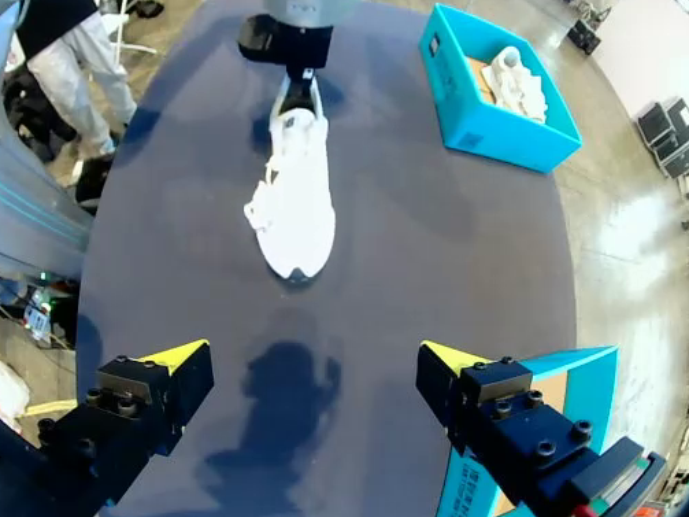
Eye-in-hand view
Prompt: Take the shoe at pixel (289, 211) as the reference point: in the frame, is the shoebox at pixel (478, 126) up or down from it?
Response: up

Prompt: relative to the shoe, is the shoebox left or right in the picture?
Response: right

Prompt: Is the shoe wider than a width of 0.2 metres? Yes or no?
Response: No.

